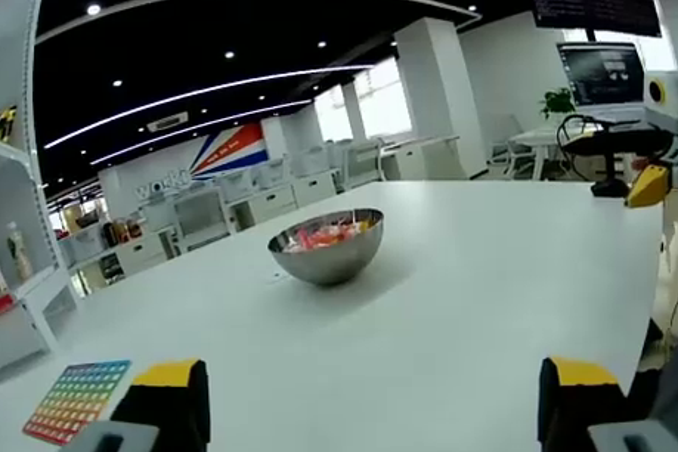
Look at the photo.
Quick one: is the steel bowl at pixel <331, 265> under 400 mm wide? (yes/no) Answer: Yes
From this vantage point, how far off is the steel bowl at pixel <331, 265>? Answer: About 45.2 cm
